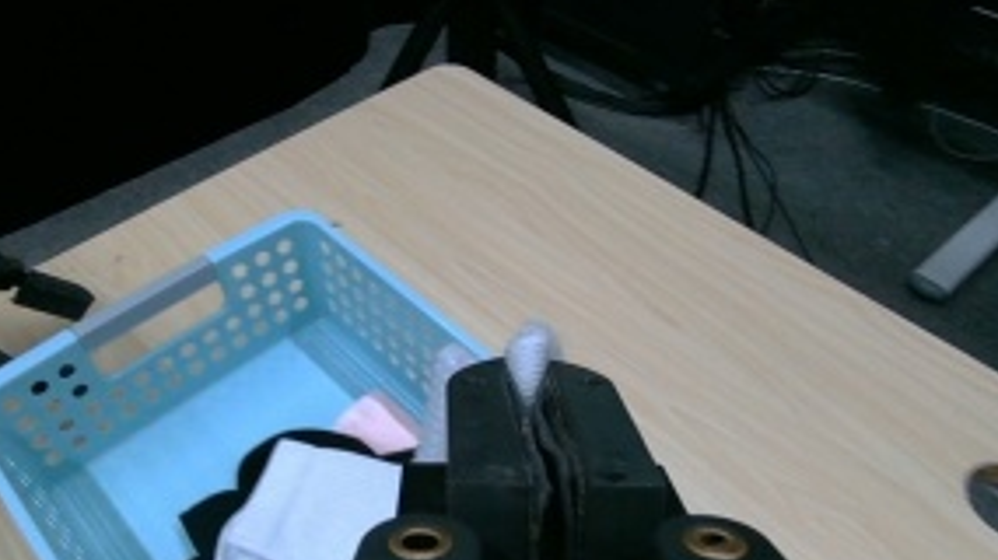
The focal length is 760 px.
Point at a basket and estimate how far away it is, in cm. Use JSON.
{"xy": [106, 439], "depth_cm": 42.4}
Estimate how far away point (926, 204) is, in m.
1.523
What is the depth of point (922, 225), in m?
1.485
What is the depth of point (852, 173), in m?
1.585
